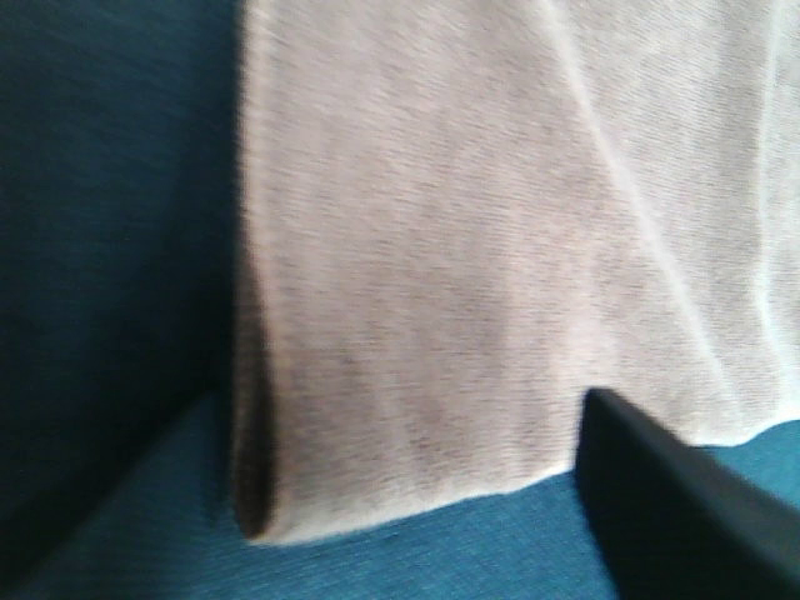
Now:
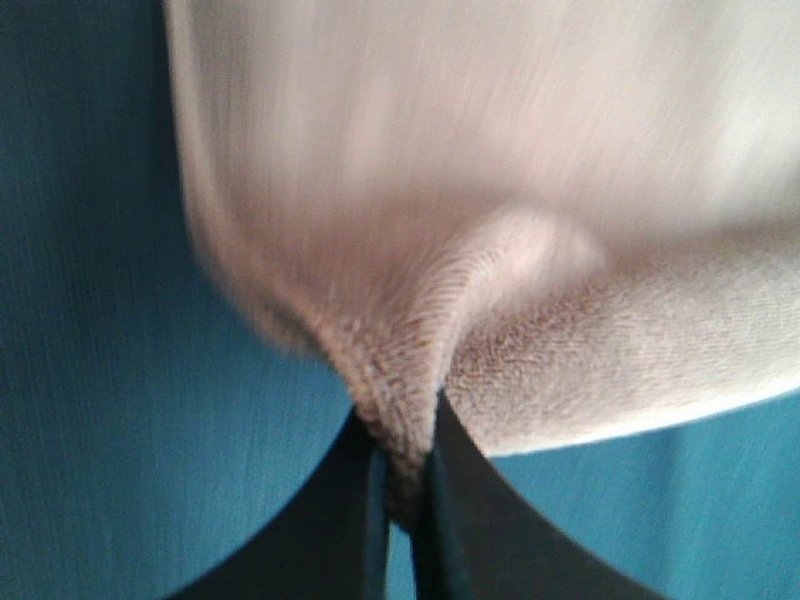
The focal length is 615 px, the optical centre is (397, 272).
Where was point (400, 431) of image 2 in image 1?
moved
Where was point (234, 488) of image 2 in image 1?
out of view
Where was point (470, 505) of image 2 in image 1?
on the gripper
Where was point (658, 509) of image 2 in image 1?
out of view
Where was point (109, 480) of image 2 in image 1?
out of view
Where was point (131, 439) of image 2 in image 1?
out of view
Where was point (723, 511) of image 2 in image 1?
out of view
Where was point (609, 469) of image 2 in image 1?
out of view
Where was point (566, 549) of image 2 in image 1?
on the gripper
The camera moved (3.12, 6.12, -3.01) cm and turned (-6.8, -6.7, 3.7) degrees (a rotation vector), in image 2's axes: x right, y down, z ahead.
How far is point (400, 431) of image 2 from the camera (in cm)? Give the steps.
Match in image 1: it moved, so can't triangulate
Depth by eye ≈ 10.1 cm
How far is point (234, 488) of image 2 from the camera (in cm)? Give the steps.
Match in image 1: out of view, so can't triangulate
Depth by eye ≈ 17.7 cm
